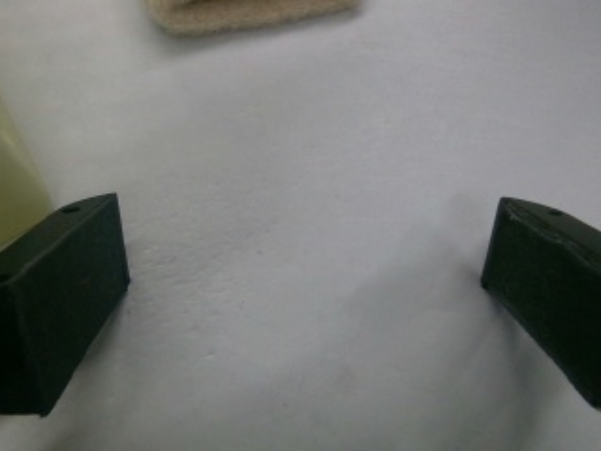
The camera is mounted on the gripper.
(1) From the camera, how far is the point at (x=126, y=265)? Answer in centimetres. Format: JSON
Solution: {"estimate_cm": 9.7}
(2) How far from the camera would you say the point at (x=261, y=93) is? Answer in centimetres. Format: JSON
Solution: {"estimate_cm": 12.4}
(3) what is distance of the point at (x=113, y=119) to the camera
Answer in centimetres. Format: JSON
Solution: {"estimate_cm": 11.7}
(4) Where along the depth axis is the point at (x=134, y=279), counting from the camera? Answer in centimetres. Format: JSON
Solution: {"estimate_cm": 9.8}
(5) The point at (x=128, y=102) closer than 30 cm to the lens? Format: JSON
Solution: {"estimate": true}
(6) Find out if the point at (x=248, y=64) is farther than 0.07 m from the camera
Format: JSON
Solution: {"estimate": true}
